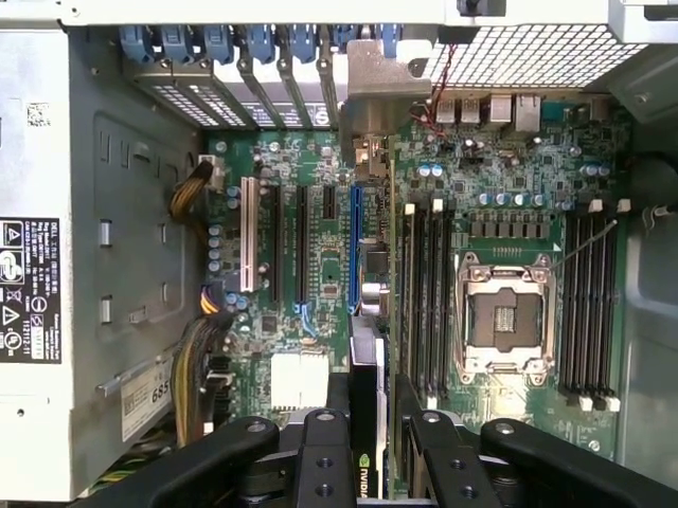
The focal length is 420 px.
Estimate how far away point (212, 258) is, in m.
0.319
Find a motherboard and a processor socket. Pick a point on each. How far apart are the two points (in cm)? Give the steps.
Motherboard: pixel (504, 212), depth ≈ 31.6 cm
Processor socket: pixel (504, 302), depth ≈ 31.8 cm
Gap in the image plane ≈ 6.8 cm
Depth gap = 31.8 − 31.6 = 0.2 cm
Total distance = √(gap in the image plane² + depth gap²) = √(6.8² + 0.2²) = 6.8 cm
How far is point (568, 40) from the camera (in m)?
0.204
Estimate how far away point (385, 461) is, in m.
0.148
